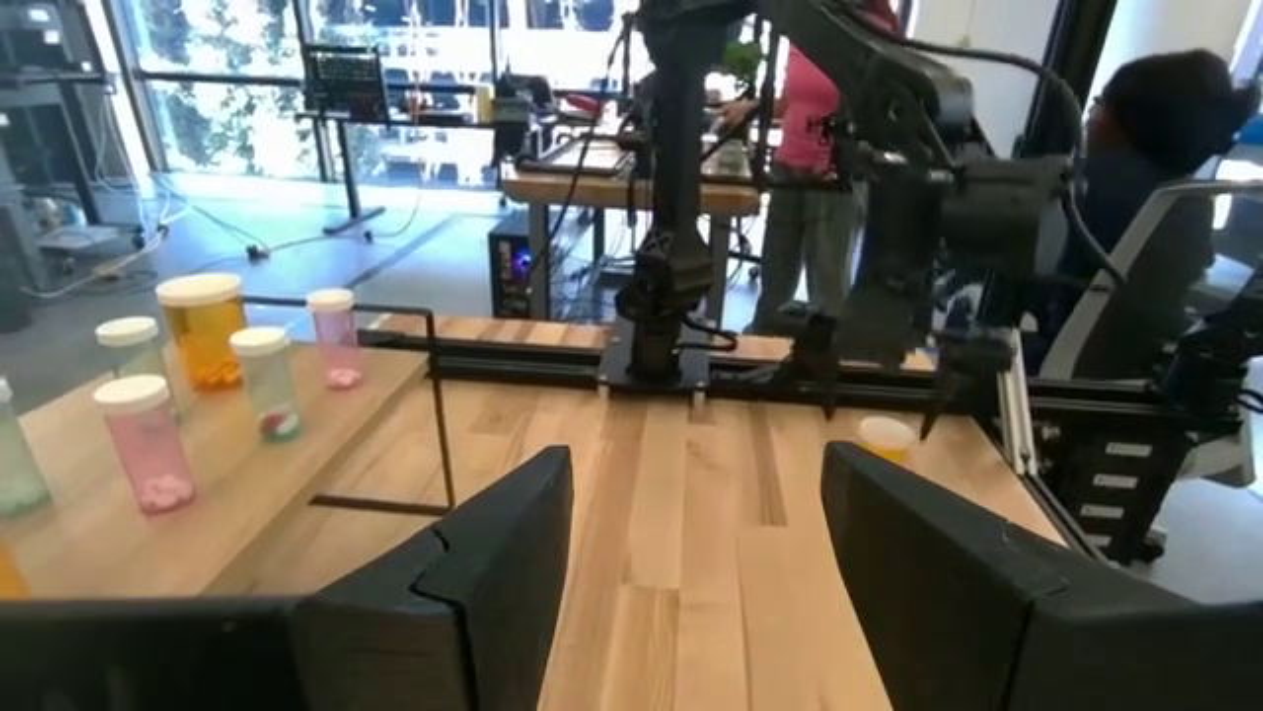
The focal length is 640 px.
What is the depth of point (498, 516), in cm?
7.7
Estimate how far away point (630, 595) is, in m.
0.461
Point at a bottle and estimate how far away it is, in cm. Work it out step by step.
Location: (261, 344)
Edges: (258, 329), (274, 440)
Size in the image = √((274 - 258)² + (440 - 329)²) = 112 px
Physical size ≈ 6.4 cm
Depth = focal length × physical size / size in the image = 640 × 6.4 / 112 = 36.6 cm
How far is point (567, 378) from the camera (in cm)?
74.9
